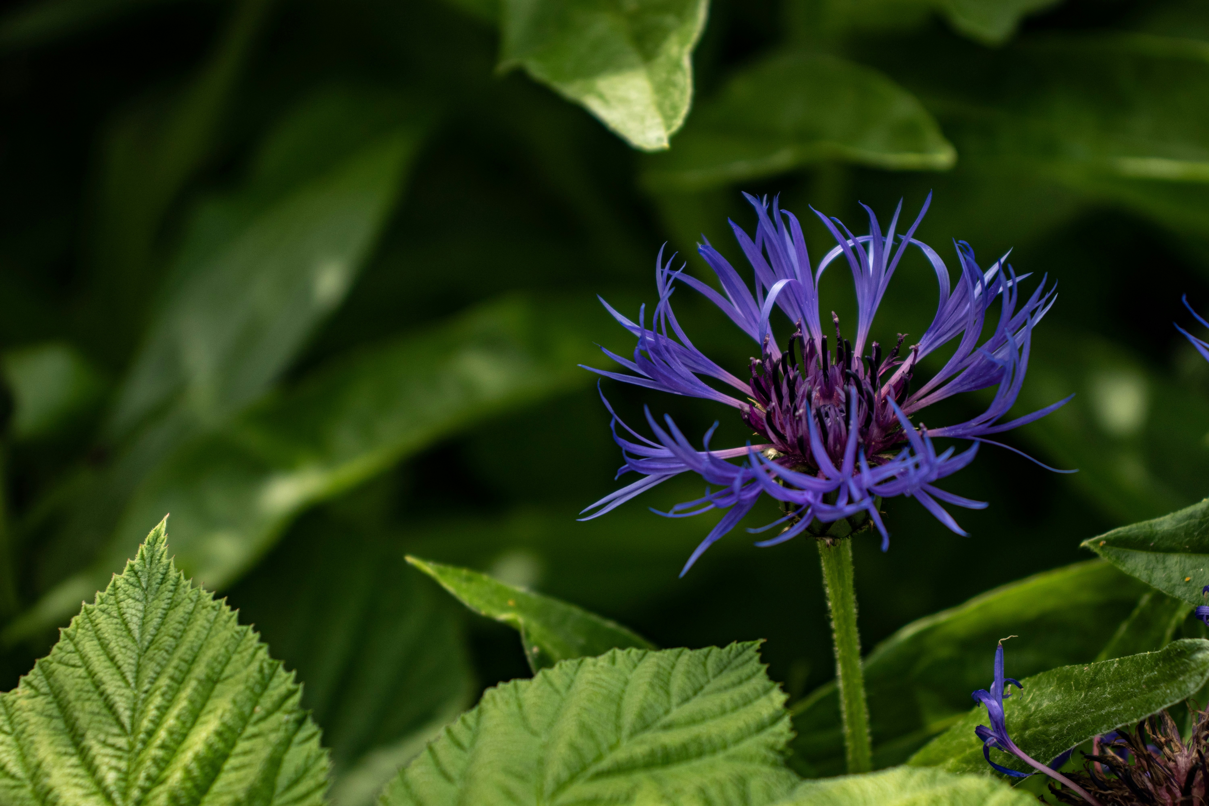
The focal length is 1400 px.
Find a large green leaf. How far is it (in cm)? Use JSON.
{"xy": [961, 662], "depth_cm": 18.4}
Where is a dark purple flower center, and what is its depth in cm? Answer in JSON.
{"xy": [827, 399], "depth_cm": 17.1}
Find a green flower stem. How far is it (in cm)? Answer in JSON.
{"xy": [846, 653], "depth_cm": 16.6}
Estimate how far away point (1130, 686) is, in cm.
14.8
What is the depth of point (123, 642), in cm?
15.8
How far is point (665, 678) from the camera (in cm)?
15.2
